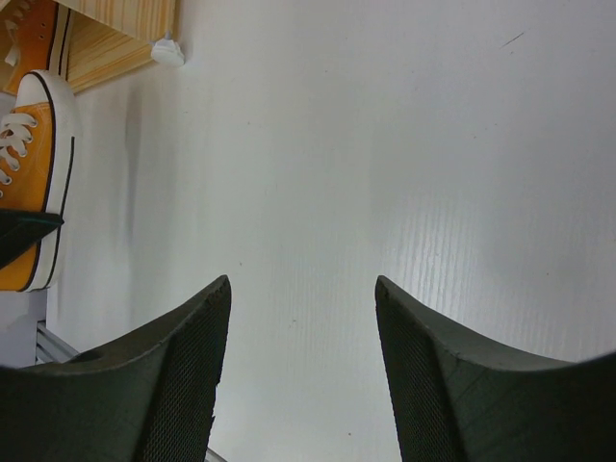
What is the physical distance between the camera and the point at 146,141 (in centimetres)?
48.3

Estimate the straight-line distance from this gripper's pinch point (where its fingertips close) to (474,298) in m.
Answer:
0.139

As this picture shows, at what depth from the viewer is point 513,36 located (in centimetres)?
22.1

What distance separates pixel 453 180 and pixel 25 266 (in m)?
0.431

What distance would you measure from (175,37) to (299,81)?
8.47 inches

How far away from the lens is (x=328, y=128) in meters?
0.304

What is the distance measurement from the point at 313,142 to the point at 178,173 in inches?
7.79

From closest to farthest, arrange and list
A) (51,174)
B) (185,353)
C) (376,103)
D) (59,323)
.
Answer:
(185,353), (376,103), (51,174), (59,323)

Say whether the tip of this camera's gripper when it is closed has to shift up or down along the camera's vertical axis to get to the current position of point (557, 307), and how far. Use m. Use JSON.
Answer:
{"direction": "down", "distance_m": 0.021}

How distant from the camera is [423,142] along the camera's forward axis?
25.5 centimetres

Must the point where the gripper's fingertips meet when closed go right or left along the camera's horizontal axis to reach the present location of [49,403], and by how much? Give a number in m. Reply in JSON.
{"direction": "left", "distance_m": 0.031}

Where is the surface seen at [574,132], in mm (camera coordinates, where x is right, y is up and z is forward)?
(146, 54, 203)

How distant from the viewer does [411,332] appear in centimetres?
9.5

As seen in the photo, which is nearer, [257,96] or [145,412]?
[145,412]

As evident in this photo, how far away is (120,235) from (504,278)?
485 mm

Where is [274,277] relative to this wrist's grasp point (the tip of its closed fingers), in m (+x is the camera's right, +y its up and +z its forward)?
(-0.026, -0.021, 0.193)

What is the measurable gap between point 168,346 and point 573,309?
214 mm

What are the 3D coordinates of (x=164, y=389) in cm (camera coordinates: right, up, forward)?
(-3.0, -3.3, 7.8)

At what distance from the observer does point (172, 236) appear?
444 mm

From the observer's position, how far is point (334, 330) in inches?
11.82

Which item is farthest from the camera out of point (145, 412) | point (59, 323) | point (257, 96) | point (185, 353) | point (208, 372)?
point (59, 323)

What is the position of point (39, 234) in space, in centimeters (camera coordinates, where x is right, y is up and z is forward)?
(-28.4, -0.3, 39.7)

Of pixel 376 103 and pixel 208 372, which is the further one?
pixel 376 103

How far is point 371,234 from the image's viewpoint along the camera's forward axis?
280mm

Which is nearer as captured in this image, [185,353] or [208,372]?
[185,353]

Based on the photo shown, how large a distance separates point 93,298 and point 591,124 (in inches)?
25.07

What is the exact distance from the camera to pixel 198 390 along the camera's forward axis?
102 mm
